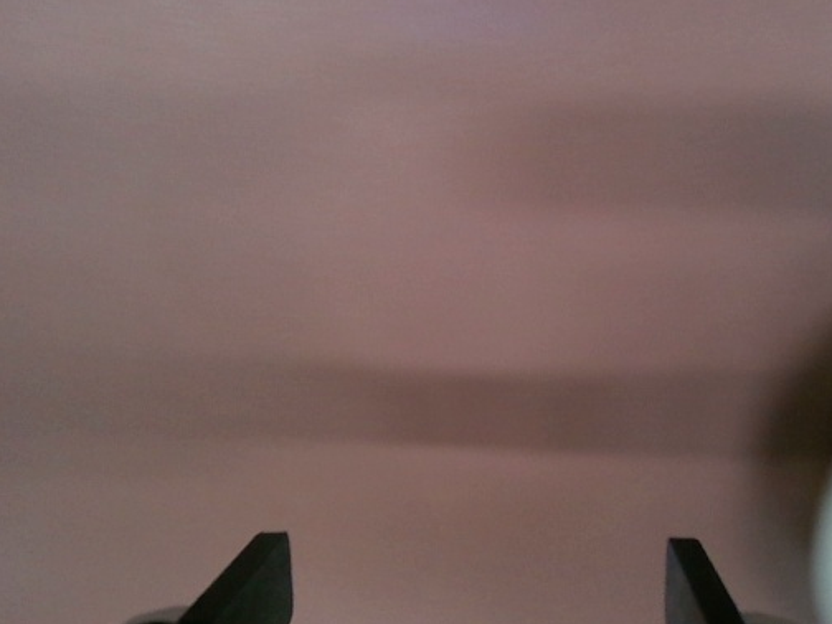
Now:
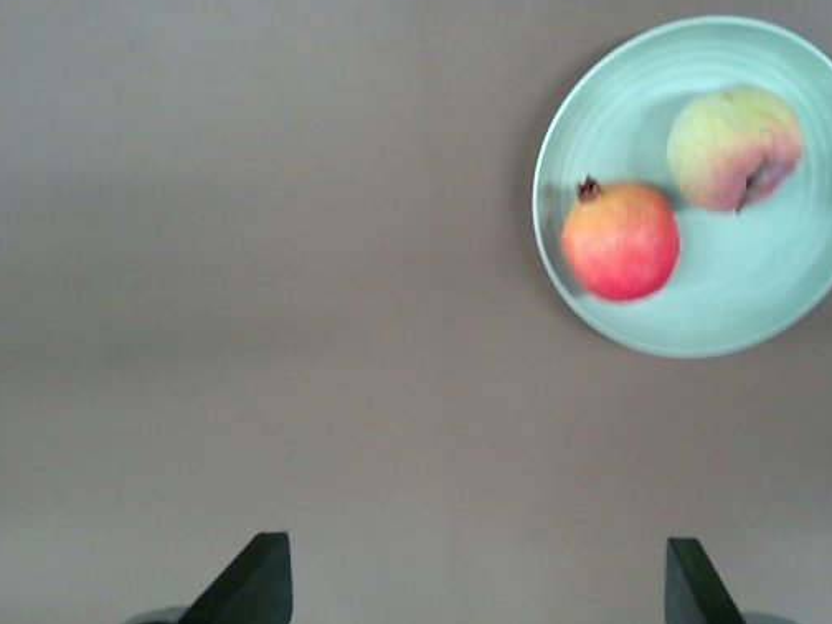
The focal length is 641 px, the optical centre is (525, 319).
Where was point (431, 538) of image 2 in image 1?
out of view
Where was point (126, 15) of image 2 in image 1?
[43, 103]
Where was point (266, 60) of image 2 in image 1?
[326, 204]
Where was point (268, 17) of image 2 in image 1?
[336, 123]
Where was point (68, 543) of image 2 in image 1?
out of view
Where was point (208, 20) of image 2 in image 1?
[213, 122]
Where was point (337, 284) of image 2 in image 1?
[424, 582]
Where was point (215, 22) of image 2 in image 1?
[226, 126]
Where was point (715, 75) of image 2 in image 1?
out of view
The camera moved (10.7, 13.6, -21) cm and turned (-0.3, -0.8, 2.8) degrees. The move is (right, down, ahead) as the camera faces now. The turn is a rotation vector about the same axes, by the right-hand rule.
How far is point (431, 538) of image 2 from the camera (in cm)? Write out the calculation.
Match in image 1: out of view, so can't triangulate
Estimated depth ≈ 56.0 cm
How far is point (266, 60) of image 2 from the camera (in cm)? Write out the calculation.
Match in image 1: (326, 204)
Lens distortion: small
Without the rotation = (326, 204) rotated by (0.3, 0.8, -2.8) degrees = (330, 211)
Disparity in y = 211 - 60 = 151 px
Pixels from centre = 211 - 319 = -108 px
Depth = (focal length * move down - pixels from centre * move ahead) / disparity = (641 * 13.6 - (-108) * (-21)) / 151 = (8717.6 - 2268) / 151 = 6449.6 / 151 = 42.7 cm
